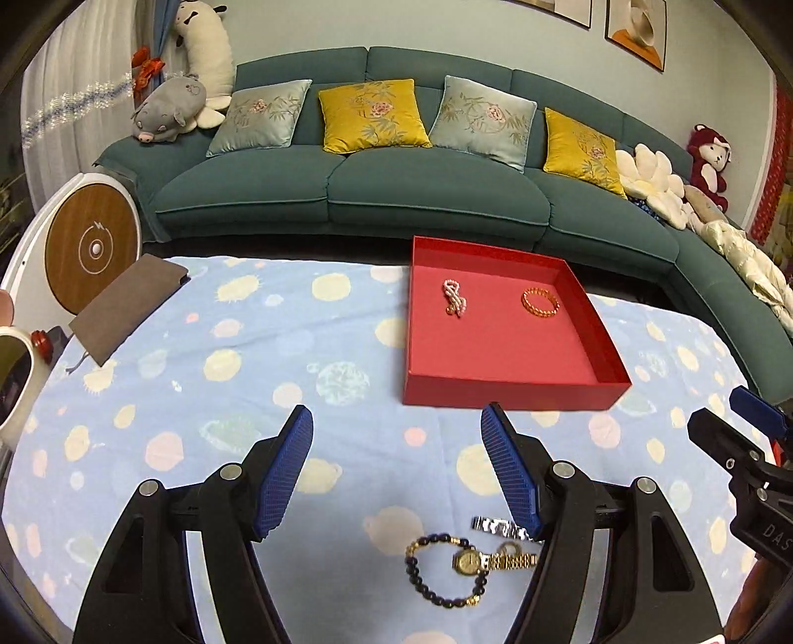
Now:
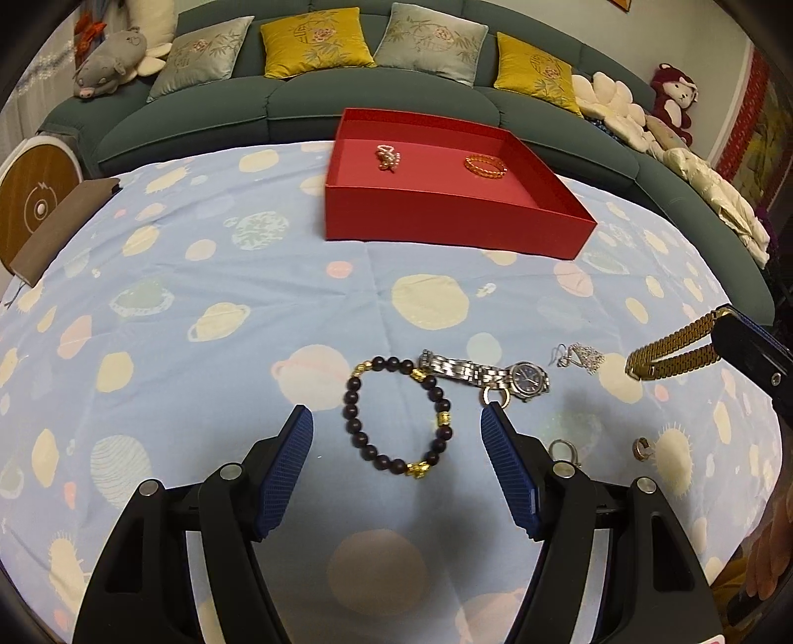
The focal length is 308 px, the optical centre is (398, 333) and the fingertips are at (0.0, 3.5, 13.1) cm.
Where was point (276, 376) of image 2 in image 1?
[367, 530]
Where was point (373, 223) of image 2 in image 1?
[444, 395]
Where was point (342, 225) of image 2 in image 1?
[419, 397]
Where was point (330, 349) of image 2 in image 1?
[407, 510]
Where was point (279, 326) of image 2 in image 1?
[367, 488]
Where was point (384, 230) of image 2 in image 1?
[452, 400]
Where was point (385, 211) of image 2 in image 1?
[457, 392]
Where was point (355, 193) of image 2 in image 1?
[434, 382]
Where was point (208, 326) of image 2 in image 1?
[306, 479]
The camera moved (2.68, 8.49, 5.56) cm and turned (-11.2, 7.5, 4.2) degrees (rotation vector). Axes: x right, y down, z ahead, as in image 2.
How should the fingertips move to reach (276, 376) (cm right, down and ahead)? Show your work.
Same point in image 1: (367, 530)
Lens distortion: too large to triangulate
Estimated depth: about 16.3 cm
Right of the camera: about -6.9 cm
Down from the camera: about 2.5 cm
Offset = (right, down, depth) - fingertips = (-6.9, 2.5, 16.3) - (0.0, 3.5, 13.1) = (-6.9, -1.0, 3.2) cm
Between the fingers? no
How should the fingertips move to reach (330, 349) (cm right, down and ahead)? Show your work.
Same point in image 1: (407, 510)
Lens distortion: too large to triangulate
Estimated depth: about 17.8 cm
Right of the camera = (x - centre x) * depth / focal length = (330 - 398) * 17.8 / 308 = -3.9 cm
Down from the camera = (y - centre y) * depth / focal length = (349 - 333) * 17.8 / 308 = 0.9 cm
Offset = (right, down, depth) - fingertips = (-3.9, 0.9, 17.8) - (0.0, 3.5, 13.1) = (-3.9, -2.6, 4.7) cm
Between the fingers? no
